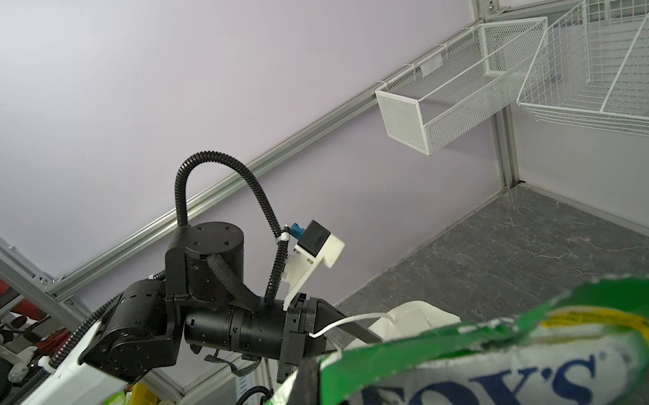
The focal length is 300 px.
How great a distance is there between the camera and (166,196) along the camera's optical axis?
1.875 ft

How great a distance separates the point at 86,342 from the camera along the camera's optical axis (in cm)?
27.9

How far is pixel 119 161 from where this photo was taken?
52.7cm

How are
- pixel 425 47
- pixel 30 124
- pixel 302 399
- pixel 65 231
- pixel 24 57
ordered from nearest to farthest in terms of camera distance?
pixel 302 399
pixel 24 57
pixel 30 124
pixel 65 231
pixel 425 47

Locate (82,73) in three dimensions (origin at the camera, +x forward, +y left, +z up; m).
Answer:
(0.469, 0.392, 0.195)

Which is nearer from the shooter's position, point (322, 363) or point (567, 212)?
point (322, 363)

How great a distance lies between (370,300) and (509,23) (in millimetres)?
597

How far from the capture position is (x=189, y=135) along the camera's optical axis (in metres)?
0.548

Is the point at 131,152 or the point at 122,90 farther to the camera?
the point at 131,152

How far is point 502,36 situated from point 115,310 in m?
0.758

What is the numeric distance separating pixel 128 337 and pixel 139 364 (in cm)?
2.8

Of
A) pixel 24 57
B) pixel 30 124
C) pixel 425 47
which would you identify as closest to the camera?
pixel 24 57

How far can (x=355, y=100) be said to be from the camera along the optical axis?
60.1 centimetres

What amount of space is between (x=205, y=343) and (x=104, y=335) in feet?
0.293

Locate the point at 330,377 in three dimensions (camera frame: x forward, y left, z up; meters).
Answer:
(0.072, -0.001, -0.040)

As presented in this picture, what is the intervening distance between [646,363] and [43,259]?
777 millimetres

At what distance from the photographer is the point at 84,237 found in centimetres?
55.1

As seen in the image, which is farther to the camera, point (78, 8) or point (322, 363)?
point (78, 8)

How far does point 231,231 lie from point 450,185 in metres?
0.637

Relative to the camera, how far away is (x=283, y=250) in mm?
311

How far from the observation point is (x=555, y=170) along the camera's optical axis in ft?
2.281

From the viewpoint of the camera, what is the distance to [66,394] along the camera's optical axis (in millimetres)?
272

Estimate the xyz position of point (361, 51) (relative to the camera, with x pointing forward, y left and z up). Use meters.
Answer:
(0.594, -0.073, 0.279)
